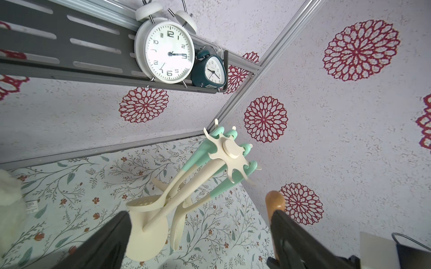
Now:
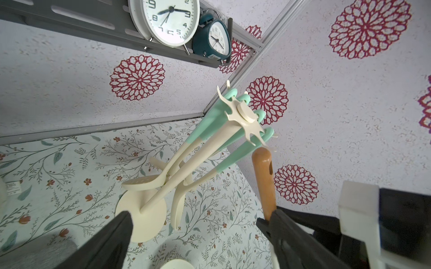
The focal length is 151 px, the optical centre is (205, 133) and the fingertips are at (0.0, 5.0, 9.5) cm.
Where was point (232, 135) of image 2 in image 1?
[221, 166]
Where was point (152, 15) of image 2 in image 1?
[154, 60]
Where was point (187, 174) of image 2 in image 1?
[186, 196]
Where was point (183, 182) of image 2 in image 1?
[182, 204]
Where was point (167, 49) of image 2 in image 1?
[166, 86]
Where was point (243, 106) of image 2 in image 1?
[228, 143]
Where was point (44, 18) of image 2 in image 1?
[67, 72]
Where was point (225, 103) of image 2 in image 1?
[211, 141]
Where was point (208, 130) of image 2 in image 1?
[201, 159]
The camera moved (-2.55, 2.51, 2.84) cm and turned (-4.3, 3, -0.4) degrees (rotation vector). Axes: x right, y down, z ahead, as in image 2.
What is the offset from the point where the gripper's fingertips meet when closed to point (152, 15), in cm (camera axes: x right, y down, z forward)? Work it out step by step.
Match in image 1: (154, 60)
Lens distortion: small, but non-square pixels can throw off triangulation
Estimated depth ~ 22.9 cm
Right of the camera ~ -7.9 cm
Down from the camera ~ -16.8 cm
From the fingertips = (right, down, depth) - fingertips = (-7.9, -16.8, 22.9) - (0.0, 5.0, 9.5) = (-7.9, -21.8, 13.4) cm
Is that point where the fingertips would close? no
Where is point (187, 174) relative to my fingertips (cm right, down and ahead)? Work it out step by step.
Match in image 1: (186, 196)
Lens distortion: small, but non-square pixels can throw off triangulation
Estimated depth ~ 27.4 cm
Right of the camera ~ -3.3 cm
Down from the camera ~ 7.1 cm
From the fingertips = (right, down, depth) - fingertips = (-3.3, 7.1, 27.4) - (0.0, 5.0, 9.5) = (-3.3, 2.1, 17.9) cm
Is that point where the fingertips would close? no
